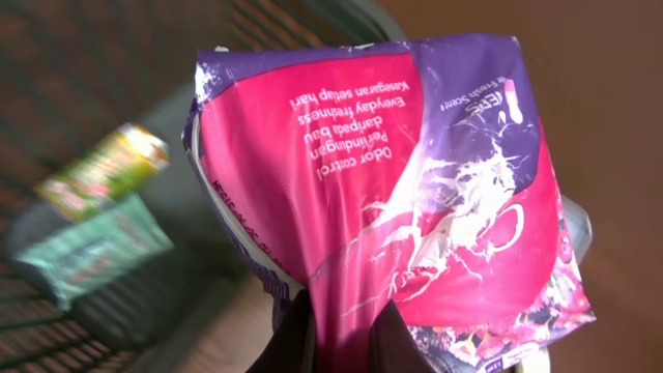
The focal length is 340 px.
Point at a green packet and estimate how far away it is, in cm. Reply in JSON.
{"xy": [97, 249], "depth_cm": 38.7}
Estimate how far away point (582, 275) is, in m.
0.647
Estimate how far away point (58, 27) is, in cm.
29.4
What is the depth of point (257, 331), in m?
0.455
